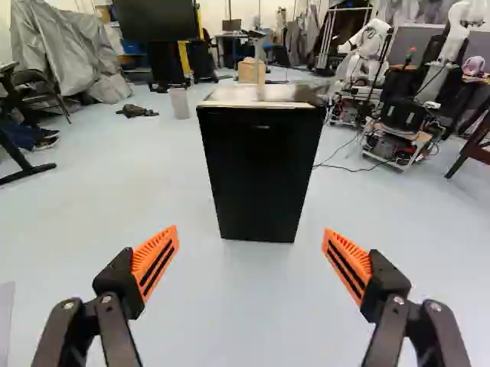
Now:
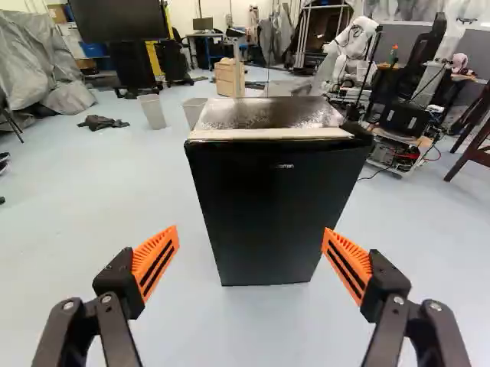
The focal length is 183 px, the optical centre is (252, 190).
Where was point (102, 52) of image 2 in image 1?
[140, 50]
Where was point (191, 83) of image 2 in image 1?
[216, 81]
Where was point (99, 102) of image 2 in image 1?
[135, 94]
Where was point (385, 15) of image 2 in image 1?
[405, 18]
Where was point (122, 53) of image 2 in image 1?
[157, 51]
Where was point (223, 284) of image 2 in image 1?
[223, 236]
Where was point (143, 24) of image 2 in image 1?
[177, 26]
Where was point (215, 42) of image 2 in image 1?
[242, 43]
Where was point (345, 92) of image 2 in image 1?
[357, 90]
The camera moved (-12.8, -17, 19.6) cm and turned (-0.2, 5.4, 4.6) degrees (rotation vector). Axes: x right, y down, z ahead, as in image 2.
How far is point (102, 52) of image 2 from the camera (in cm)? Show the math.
Same point in image 1: (140, 50)
Lens distortion: too large to triangulate
Estimated depth ≈ 401.0 cm
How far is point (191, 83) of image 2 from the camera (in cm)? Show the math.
Same point in image 1: (216, 81)
Lens distortion: small
With the camera's turn undone = (216, 81) rotated by (0.2, -5.4, -4.6) degrees = (189, 81)
Disparity in x = 189 - 191 = -2 px, too small to triangulate
Estimated depth ≈ 456.0 cm
